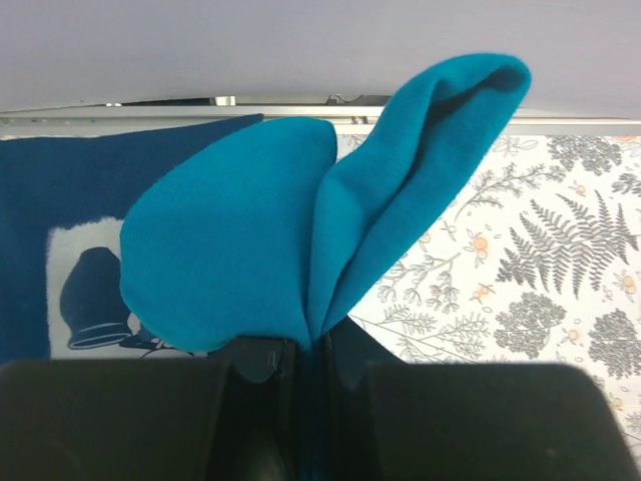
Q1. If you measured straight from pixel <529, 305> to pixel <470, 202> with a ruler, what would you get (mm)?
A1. 109

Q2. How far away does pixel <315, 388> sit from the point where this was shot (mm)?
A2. 86

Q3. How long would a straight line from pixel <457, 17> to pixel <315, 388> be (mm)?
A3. 290

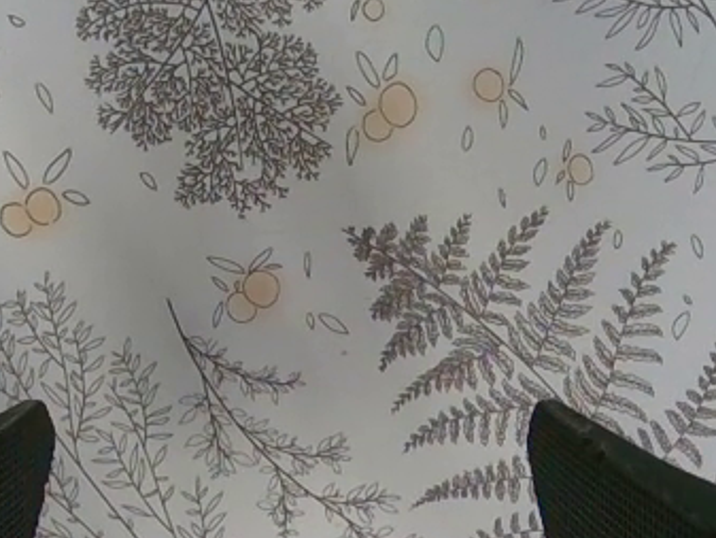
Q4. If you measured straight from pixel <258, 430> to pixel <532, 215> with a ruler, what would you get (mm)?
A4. 95

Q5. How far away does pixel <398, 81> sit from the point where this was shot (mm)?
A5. 218

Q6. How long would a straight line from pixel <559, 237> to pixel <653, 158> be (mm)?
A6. 32

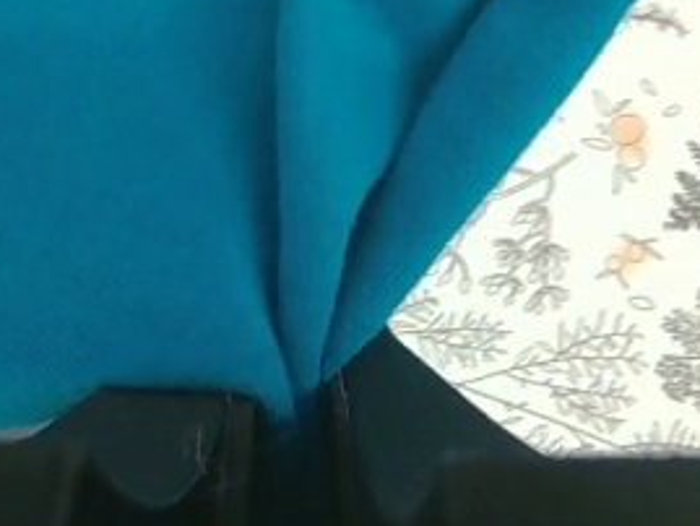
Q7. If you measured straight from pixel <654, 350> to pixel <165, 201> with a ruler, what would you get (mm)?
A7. 299

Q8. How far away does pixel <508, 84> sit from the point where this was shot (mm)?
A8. 89

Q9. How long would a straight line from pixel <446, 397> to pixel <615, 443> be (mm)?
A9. 285

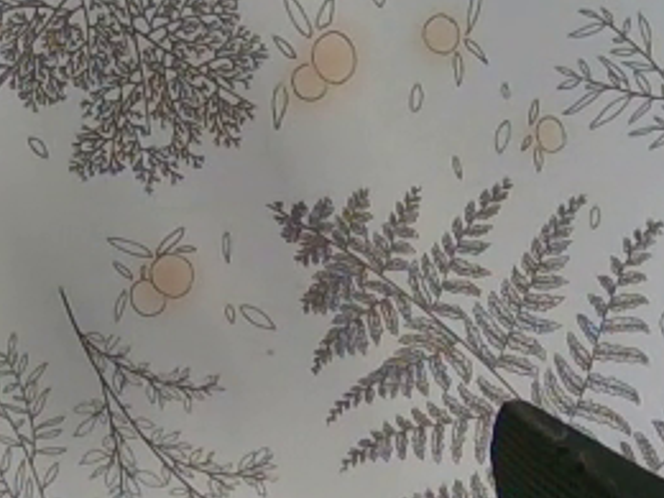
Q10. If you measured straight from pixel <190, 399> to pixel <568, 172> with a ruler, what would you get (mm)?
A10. 101

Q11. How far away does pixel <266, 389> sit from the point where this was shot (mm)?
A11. 233

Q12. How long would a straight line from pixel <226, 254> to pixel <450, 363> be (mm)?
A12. 59

